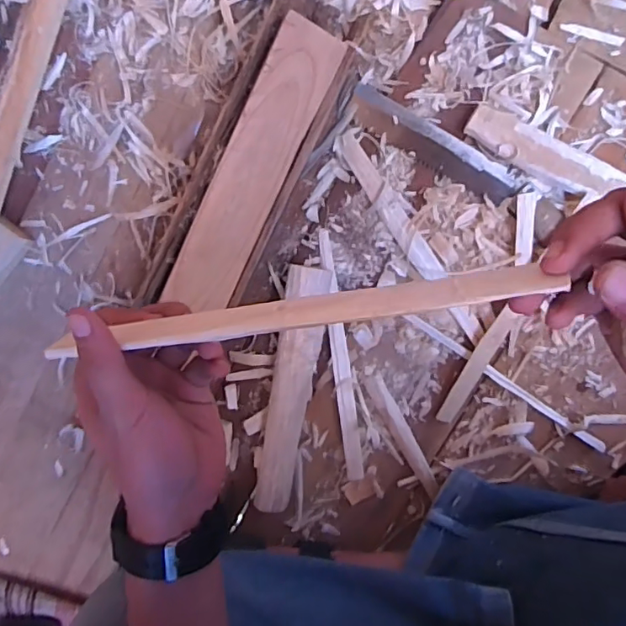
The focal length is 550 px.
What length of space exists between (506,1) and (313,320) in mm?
451

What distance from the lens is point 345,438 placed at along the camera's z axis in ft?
1.849

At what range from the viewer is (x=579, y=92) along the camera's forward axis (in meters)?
0.523

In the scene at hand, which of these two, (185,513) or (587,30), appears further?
(587,30)

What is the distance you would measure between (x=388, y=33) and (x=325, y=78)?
97 mm

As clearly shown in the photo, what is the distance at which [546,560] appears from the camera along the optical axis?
1.504 ft

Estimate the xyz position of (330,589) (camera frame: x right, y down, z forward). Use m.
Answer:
(0.014, 0.232, 0.458)

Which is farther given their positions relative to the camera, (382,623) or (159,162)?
(159,162)

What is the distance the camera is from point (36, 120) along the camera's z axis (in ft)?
1.791

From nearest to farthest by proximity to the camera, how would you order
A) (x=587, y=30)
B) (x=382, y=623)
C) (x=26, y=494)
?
(x=382, y=623) < (x=587, y=30) < (x=26, y=494)

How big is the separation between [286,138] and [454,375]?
286mm

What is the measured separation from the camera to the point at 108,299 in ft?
1.868

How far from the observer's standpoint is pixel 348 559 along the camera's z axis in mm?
539

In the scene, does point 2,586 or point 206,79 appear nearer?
point 206,79

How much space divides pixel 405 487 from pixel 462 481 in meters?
0.068

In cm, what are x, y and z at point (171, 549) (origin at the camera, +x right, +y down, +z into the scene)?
(-7.6, 12.7, 29.3)

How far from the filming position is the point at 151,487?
0.909 feet

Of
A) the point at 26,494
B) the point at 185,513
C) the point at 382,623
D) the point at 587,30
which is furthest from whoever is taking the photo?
the point at 26,494

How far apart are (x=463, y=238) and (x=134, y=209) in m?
0.332

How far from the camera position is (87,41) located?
536 mm

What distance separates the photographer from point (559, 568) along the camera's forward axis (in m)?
0.453

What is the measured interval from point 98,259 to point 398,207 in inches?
12.21

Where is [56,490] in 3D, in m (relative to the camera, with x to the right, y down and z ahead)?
(-0.282, 0.195, 0.601)
